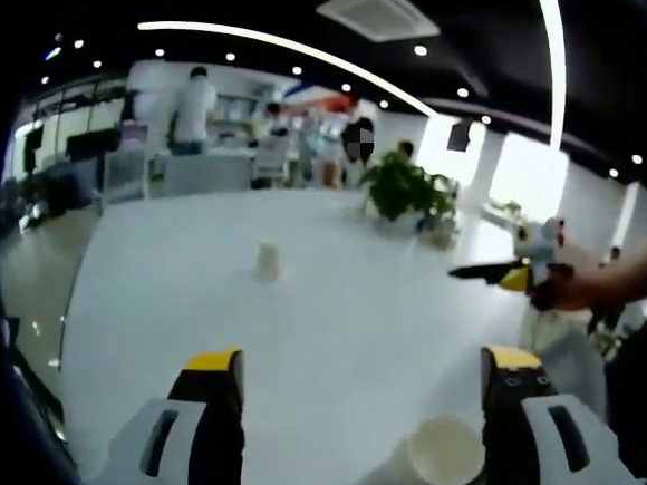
Input: Give the depth of pixel column 525, row 167 relative to the camera.
Output: 351.2 centimetres.
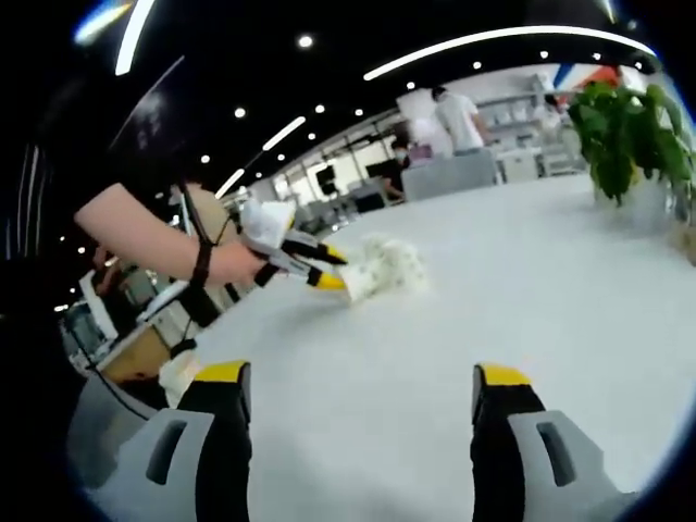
Input: Give the depth of pixel column 556, row 277 relative to the camera.
Output: 23.8 centimetres.
